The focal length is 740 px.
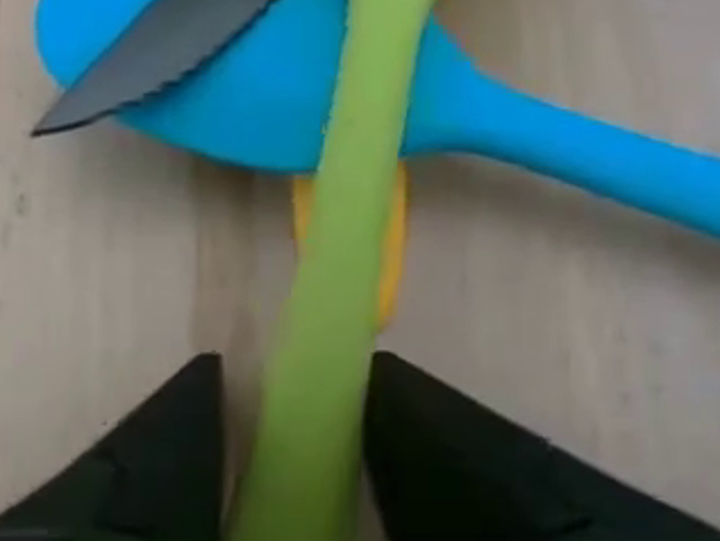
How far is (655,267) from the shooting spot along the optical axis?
0.331 feet

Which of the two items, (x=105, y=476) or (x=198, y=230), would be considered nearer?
(x=105, y=476)

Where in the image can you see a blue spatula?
[534, 114]

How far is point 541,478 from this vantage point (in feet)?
0.23

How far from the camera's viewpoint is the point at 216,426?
8.5cm

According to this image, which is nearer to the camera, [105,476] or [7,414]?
[105,476]

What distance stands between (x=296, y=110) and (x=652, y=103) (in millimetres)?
49

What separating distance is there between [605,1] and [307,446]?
7.4cm

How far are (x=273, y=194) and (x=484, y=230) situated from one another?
28 millimetres

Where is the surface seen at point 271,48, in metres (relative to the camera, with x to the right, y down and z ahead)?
(-0.011, -0.028, 0.091)

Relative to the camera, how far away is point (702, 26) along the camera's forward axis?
110mm

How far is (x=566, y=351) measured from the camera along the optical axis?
0.10 meters

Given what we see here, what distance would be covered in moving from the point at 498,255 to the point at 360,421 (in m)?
0.03

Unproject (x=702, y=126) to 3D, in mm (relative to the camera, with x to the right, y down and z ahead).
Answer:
(44, -19, 106)

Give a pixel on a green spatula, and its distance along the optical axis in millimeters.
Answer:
[335,276], 88 millimeters

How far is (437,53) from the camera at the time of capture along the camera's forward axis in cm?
9.3

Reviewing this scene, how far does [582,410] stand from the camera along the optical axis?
96mm

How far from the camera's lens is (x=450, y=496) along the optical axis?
78mm
